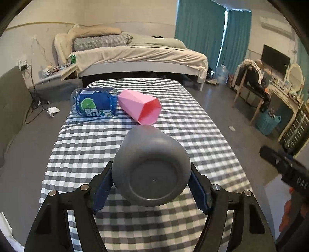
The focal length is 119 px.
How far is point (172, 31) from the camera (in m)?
2.131
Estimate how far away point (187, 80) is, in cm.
180.3
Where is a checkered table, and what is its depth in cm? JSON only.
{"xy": [80, 147], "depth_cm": 20.4}
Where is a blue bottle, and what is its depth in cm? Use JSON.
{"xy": [95, 104], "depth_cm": 23.4}
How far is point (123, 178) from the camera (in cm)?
8.3
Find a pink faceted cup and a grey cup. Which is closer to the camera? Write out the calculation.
Pink faceted cup: pixel (140, 106), depth ≈ 22.1 cm
Grey cup: pixel (150, 166), depth ≈ 8.6 cm
Depths: 8.6 < 22.1
Closer: grey cup
